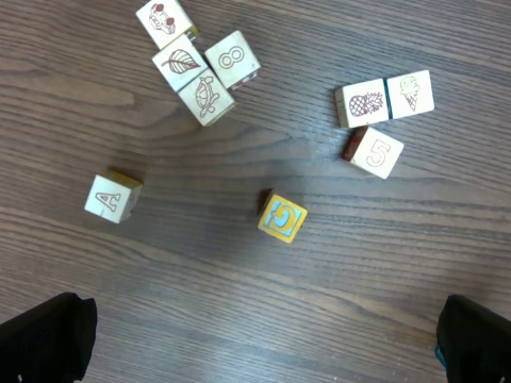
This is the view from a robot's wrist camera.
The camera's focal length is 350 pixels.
- Hey, how wide's the yellow cube at (284, 214)?
- 3.1 cm.
- i need the depth for the yellow cube at (284, 214)
- 26.5 cm.
